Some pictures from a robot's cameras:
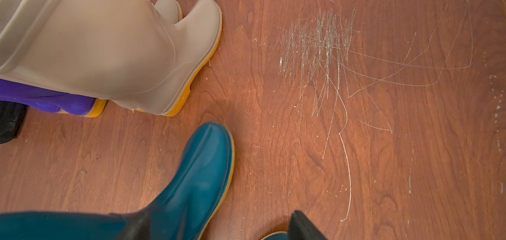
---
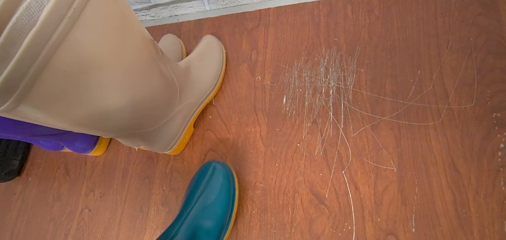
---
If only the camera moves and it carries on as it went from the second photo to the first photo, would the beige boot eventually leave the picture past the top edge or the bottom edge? The top edge.
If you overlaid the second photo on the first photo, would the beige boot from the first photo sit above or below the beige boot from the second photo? Above.
